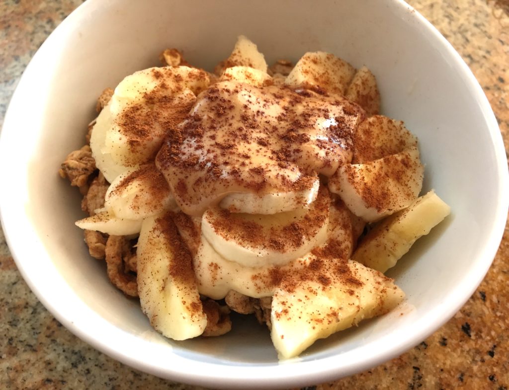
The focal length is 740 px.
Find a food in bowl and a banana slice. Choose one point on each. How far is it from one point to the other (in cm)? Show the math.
Food in bowl: at (252, 195), depth ~ 19.5 cm
Banana slice: at (327, 302), depth ~ 18.7 cm
Gap across the image ~ 3.3 cm
Depth gap = 19.5 - 18.7 = 0.8 cm
Total distance = sqrt(gap across the image**2 + depth gap**2) = sqrt(3.3**2 + 0.8**2) = 3.4 cm
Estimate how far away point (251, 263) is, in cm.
19.4
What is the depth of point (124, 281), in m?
0.207
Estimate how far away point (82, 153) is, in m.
0.222
